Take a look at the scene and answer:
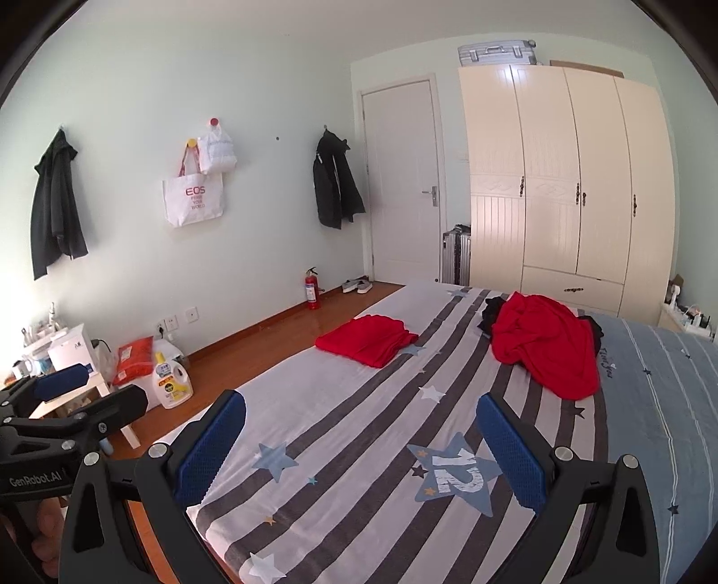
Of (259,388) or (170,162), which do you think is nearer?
(259,388)

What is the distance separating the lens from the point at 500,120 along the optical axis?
4.305 feet

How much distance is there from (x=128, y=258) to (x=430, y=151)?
2.531 m

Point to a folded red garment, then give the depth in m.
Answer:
(367, 339), 0.858 m

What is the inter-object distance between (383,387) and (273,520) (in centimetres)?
42.3

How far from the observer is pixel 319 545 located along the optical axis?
31.1 cm

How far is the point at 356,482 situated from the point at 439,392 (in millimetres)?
312

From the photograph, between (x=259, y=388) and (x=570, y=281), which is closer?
(x=259, y=388)

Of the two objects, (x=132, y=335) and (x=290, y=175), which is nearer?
(x=132, y=335)

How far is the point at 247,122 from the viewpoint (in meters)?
1.593

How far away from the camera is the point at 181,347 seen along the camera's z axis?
63.00 inches

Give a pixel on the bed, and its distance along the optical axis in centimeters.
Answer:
(359, 404), 63.1 centimeters

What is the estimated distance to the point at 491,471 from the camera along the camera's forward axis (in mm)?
399

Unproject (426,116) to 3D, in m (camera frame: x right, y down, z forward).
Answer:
(0.624, -1.796, 2.061)

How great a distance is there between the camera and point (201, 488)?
6.5cm

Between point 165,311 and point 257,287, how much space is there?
75.1cm

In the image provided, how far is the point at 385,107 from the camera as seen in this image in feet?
7.389

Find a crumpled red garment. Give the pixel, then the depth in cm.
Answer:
(545, 344), 66.5 cm

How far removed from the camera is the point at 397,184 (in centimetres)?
251.1

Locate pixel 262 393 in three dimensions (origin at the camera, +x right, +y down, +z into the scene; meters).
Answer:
(-0.255, 0.222, 0.685)
